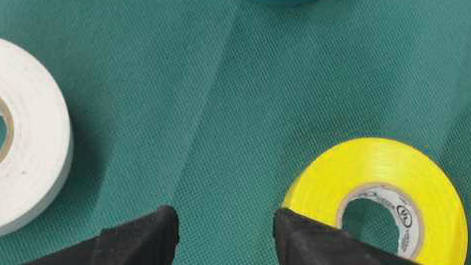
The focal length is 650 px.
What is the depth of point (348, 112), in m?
0.282
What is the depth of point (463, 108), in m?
0.293
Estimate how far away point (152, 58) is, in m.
0.271
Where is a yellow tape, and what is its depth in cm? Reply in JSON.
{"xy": [386, 172], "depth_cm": 25.9}
